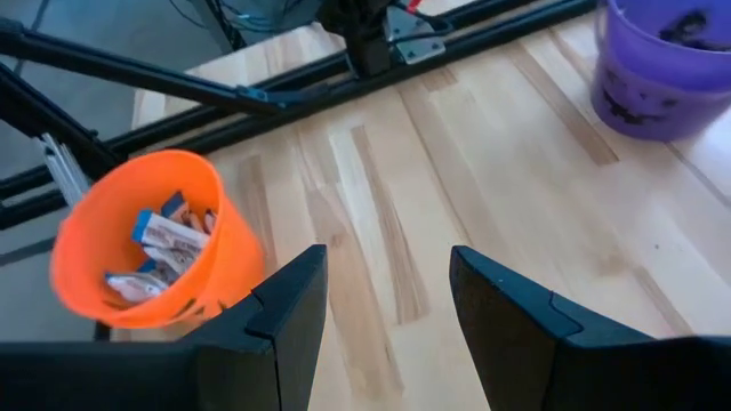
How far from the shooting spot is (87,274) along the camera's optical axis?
306mm

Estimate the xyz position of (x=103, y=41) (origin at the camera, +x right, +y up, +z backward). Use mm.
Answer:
(-1673, 1046, -2374)

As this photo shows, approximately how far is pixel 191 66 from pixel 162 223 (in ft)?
6.43

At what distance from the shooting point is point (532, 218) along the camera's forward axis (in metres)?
0.35

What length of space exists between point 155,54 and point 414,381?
2450mm

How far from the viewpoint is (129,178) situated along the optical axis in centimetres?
34.0

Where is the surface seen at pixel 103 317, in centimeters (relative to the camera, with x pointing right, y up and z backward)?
(-18.3, -8.0, -26.0)

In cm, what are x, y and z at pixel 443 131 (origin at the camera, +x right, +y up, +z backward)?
(9.0, 8.1, -41.8)

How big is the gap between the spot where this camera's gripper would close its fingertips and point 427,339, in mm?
229

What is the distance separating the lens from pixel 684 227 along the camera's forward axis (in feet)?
1.02

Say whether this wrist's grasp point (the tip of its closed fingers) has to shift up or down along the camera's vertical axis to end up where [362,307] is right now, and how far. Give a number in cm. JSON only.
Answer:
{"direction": "down", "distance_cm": 7.6}

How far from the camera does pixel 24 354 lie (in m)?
0.04

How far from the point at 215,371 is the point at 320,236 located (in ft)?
1.14

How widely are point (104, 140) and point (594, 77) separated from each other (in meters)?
0.60

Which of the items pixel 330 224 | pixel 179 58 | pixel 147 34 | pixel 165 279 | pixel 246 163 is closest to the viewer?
pixel 165 279

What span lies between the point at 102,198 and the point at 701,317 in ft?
1.64

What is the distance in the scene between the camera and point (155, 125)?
50.5 centimetres

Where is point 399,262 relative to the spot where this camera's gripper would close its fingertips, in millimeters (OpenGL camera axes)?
(23, -36, -244)

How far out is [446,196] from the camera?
0.38 meters

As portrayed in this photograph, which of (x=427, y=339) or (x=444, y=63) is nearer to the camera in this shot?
(x=427, y=339)

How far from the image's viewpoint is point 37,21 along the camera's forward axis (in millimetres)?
2776

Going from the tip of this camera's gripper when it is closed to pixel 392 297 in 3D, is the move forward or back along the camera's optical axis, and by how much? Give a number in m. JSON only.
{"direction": "forward", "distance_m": 0.228}

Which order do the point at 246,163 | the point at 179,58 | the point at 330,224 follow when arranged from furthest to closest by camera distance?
1. the point at 179,58
2. the point at 246,163
3. the point at 330,224

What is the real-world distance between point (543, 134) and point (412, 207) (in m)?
0.16

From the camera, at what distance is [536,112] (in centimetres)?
40.4

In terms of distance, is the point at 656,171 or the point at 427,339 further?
the point at 656,171

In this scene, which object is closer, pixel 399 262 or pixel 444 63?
pixel 399 262
